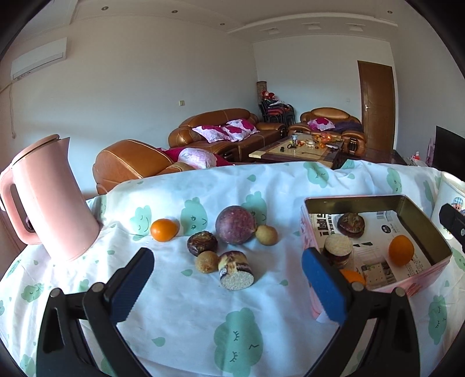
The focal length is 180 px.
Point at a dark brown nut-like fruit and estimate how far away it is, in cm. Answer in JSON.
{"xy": [202, 241], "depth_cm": 21.5}
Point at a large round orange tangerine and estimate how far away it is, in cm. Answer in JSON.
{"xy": [351, 275], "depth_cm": 11.2}
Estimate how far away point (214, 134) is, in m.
2.285
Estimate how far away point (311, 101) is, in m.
3.418
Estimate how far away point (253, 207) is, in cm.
25.8
